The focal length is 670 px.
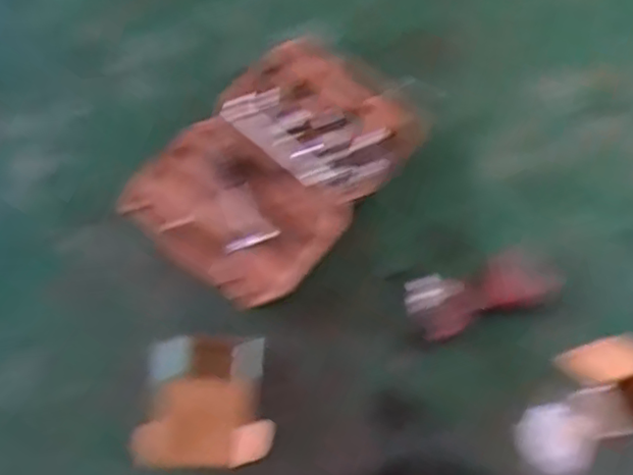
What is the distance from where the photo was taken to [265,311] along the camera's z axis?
129.4 centimetres

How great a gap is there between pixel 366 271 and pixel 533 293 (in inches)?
13.65

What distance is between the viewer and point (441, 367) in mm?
1306

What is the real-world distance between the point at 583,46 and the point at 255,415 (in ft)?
4.726

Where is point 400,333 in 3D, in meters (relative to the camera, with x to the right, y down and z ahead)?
(0.164, 0.189, 1.308)

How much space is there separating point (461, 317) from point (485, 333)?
2.26 inches

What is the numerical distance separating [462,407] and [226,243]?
22.51 inches

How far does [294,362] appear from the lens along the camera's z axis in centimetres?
126.9

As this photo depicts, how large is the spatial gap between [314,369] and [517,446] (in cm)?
41.5

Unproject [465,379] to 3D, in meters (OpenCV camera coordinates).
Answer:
(0.291, 0.278, 1.302)

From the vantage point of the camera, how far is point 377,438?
125.5cm

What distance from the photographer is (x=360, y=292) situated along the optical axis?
4.311 feet

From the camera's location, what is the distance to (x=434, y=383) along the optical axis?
1297 mm

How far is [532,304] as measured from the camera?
1.350 meters

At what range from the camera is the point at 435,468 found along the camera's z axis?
4.124 feet

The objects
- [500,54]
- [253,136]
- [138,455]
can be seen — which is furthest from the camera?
[500,54]

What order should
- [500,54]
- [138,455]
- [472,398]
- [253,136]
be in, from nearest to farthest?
1. [138,455]
2. [472,398]
3. [253,136]
4. [500,54]

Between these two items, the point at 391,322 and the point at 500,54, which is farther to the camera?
the point at 500,54

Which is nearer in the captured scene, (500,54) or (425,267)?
(425,267)

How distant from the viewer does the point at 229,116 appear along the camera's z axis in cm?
145.0

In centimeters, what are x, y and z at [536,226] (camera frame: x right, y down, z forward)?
(46.1, -2.2, 139.0)

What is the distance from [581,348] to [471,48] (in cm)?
106.3

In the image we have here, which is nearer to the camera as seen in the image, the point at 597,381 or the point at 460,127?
the point at 597,381
